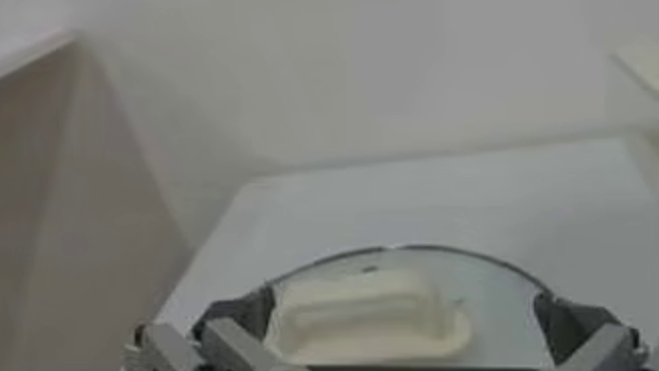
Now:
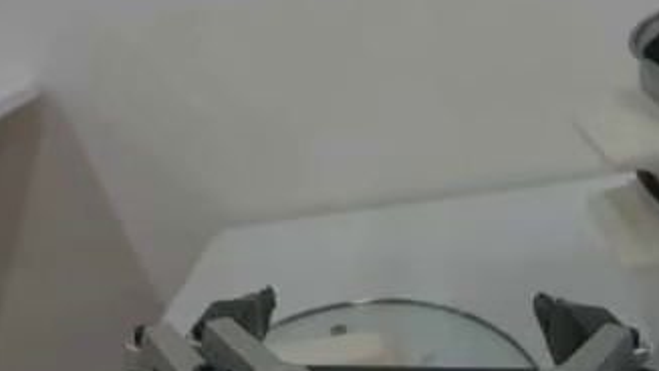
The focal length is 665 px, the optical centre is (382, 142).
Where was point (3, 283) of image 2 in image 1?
[36, 225]
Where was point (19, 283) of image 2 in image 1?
[52, 226]
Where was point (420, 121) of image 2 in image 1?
[451, 74]
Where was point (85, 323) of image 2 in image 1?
[115, 267]
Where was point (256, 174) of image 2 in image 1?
[287, 123]
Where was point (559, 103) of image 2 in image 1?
[593, 58]
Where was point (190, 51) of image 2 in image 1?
out of view
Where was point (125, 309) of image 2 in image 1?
[155, 254]
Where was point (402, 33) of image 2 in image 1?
out of view
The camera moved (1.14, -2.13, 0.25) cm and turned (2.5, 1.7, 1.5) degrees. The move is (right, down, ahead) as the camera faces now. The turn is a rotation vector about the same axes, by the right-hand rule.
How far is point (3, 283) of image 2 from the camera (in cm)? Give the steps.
In image 1: (36, 225)
Lens distortion: small
With the camera's turn undone = (36, 225) rotated by (-2.5, -1.7, -1.5) degrees = (11, 266)
Disparity in y = 266 - 283 = -17 px
Pixels from centre = 266 - 142 = 124 px
Depth = (focal length * move down - pixels from centre * move ahead) / disparity = (665 * (-2.13) - 124 * 0.25) / (-17) = (-1416.45 - 31) / (-17) = -1447.45 / (-17) = 85.1 cm
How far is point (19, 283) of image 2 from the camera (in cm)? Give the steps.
In image 1: (52, 226)
Lens distortion: small
With the camera's turn undone = (52, 226) rotated by (-2.5, -1.7, -1.5) degrees = (27, 266)
Disparity in y = 266 - 283 = -17 px
Pixels from centre = 266 - 142 = 124 px
Depth = (focal length * move down - pixels from centre * move ahead) / disparity = (665 * (-2.13) - 124 * 0.25) / (-17) = (-1416.45 - 31) / (-17) = -1447.45 / (-17) = 85.1 cm
